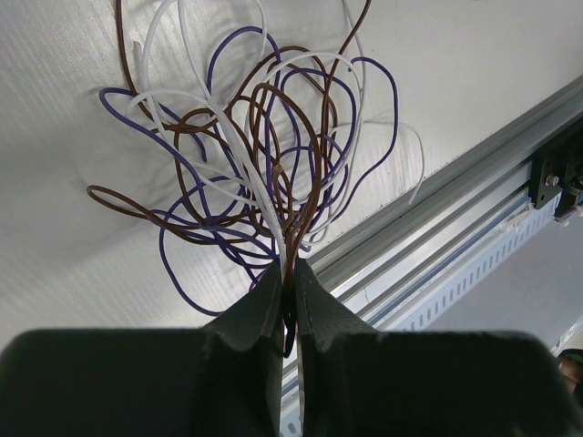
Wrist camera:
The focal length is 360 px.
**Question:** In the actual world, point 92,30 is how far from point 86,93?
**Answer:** 2 centimetres

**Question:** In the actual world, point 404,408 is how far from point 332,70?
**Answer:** 19 centimetres

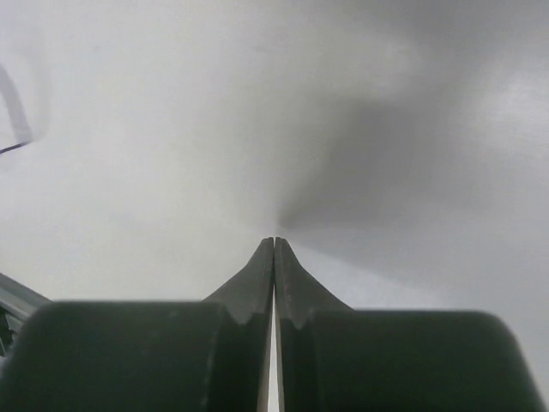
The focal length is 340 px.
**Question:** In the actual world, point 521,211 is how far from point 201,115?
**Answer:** 13 centimetres

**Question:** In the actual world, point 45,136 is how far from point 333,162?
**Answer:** 17 centimetres

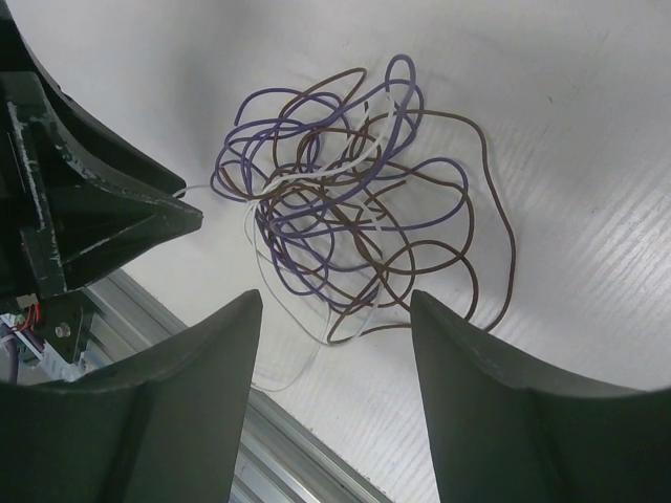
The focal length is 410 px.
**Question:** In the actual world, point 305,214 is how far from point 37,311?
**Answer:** 31 centimetres

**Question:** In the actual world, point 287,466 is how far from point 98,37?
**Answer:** 33 centimetres

